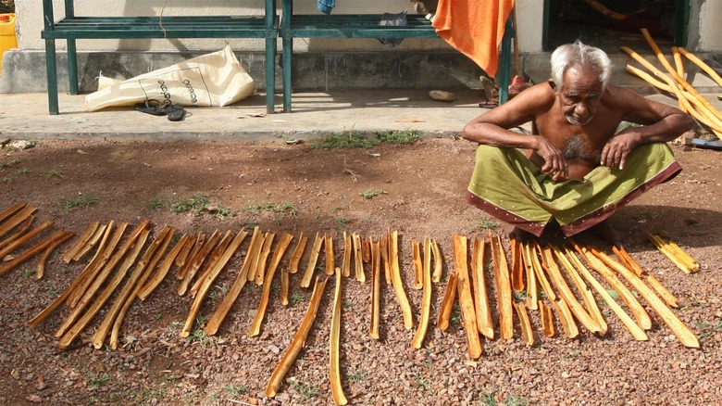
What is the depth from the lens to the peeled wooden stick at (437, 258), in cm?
434.8
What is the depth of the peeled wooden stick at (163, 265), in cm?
429.3
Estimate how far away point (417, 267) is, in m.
4.32
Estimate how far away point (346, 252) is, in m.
4.39
